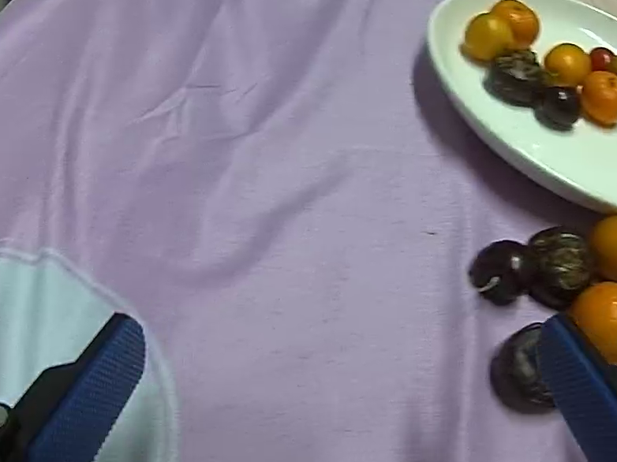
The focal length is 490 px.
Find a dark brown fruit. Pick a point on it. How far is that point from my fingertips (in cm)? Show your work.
Where the fingertips would meet: pixel (337, 304), depth ≈ 13.1 cm
Dark brown fruit: pixel (502, 270), depth ≈ 21.1 cm
Forward = object depth − fingertip depth = 21.1 − 13.1 = 8.0 cm
Right of the fingertips ≈ 7.6 cm
Down from the fingertips ≈ 0.7 cm
Total distance = √(forward² + right² + down²) = √(8.0² + 7.6² + 0.7²) = 11.1 cm
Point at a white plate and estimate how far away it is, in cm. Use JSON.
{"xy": [603, 170], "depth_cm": 28.5}
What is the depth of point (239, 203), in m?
0.245
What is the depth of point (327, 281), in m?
0.221
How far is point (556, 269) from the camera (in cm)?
21.7
